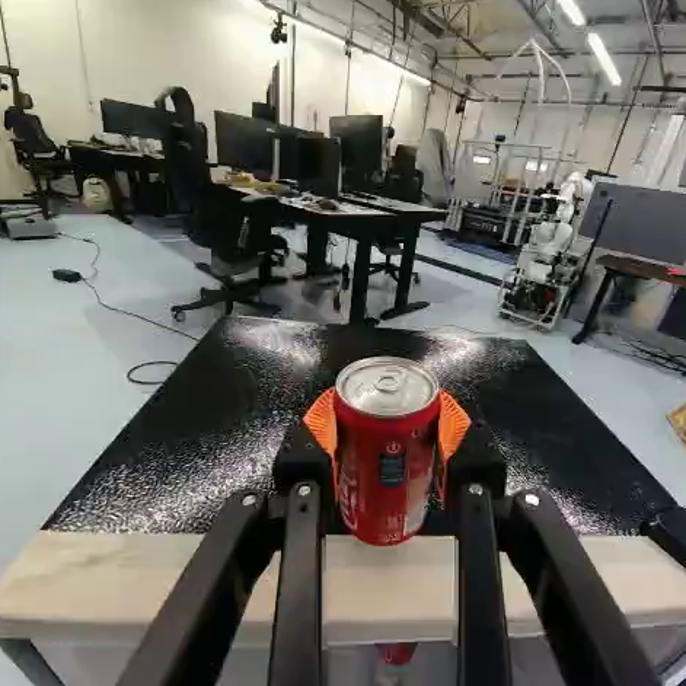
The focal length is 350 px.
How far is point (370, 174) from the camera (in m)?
2.193
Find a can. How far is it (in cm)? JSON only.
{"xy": [385, 401], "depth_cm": 17.6}
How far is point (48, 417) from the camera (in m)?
1.291
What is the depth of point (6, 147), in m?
4.016
